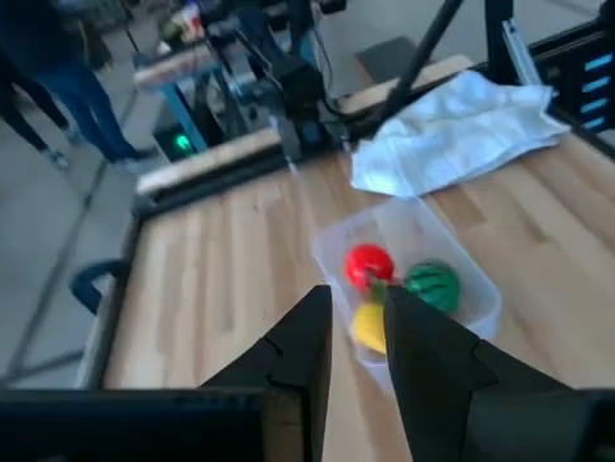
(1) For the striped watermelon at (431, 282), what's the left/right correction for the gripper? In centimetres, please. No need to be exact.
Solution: 9 cm right
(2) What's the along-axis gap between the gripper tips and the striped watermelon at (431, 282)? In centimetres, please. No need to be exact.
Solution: 28 cm
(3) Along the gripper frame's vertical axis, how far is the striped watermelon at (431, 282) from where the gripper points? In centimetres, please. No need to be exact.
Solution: 13 cm down
